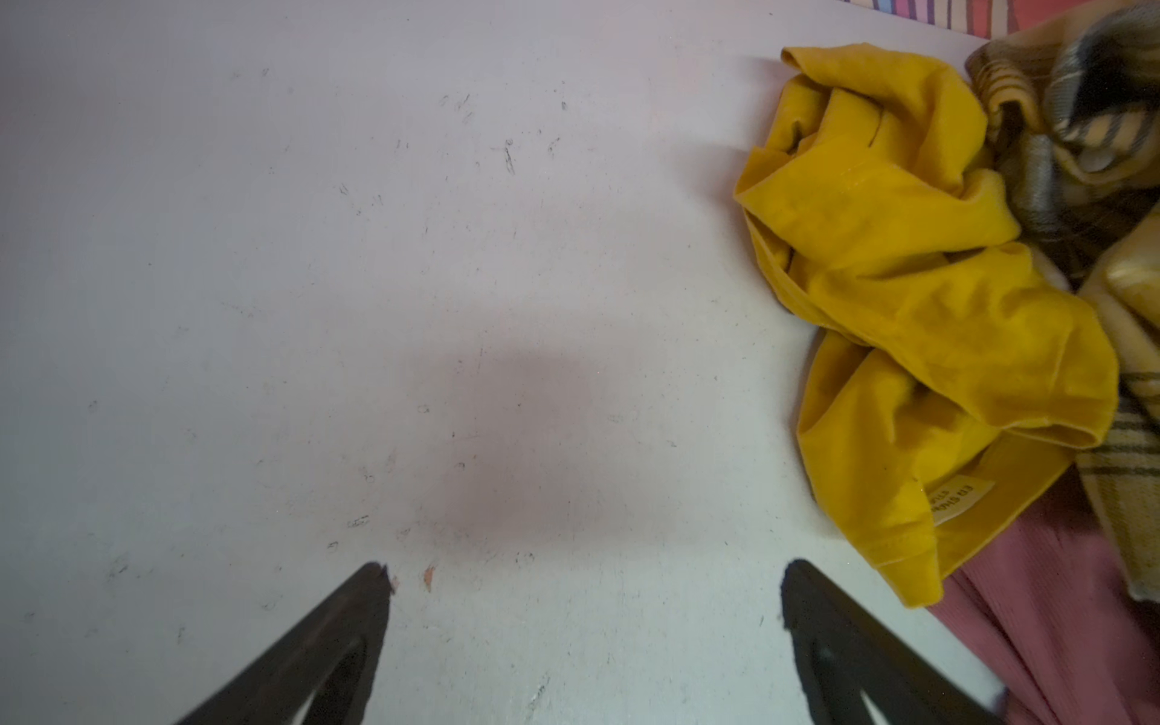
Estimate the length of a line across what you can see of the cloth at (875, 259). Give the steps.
Real size ≈ 23.0 cm
Opposite edges: (783, 92), (1015, 515)
Apparent size = √((1015 - 783)² + (515 - 92)²) = 482 px
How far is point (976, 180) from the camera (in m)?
0.170
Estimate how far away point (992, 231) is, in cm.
17.3
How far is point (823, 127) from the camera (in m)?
0.211
